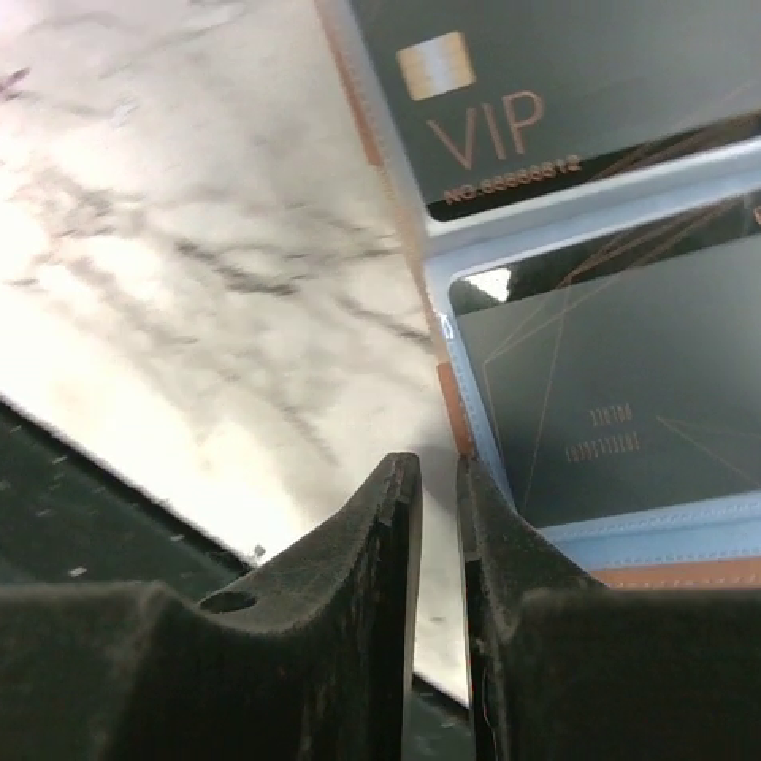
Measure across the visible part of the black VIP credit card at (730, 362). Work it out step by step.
Real size ≈ 5.3 cm
Endpoints: (695, 210), (760, 489)
Size in pixels = sqrt((760 - 695)^2 + (489 - 210)^2) = 286 px
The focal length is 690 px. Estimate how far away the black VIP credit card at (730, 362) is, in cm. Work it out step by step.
Distance = focal length * real size / size in pixels = 690 * 5.3 / 286 = 12.8 cm
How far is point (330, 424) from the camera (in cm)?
16.0
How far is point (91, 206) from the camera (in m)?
0.160
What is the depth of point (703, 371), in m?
0.122
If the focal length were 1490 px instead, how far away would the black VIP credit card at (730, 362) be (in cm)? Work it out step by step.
Distance = focal length * real size / size in pixels = 1490 * 5.3 / 286 = 27.6 cm
